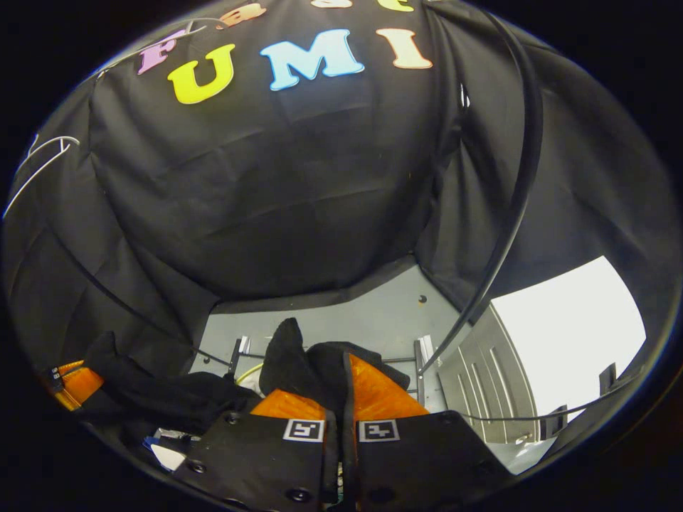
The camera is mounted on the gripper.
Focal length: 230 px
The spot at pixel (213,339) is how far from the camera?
about 92.1 centimetres

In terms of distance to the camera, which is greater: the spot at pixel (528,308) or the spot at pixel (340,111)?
the spot at pixel (340,111)

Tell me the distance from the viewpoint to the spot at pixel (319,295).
about 114.2 centimetres

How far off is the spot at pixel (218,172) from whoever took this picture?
about 72.0 centimetres

